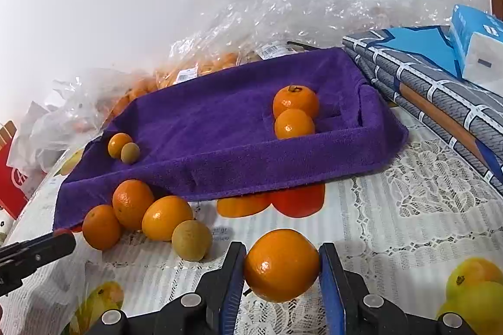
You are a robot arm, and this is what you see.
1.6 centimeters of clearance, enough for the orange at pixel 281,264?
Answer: no
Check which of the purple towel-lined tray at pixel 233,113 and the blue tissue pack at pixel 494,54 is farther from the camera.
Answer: purple towel-lined tray
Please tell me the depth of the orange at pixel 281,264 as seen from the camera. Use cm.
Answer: 10.2
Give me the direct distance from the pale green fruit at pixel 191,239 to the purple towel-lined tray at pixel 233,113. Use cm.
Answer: 18.6
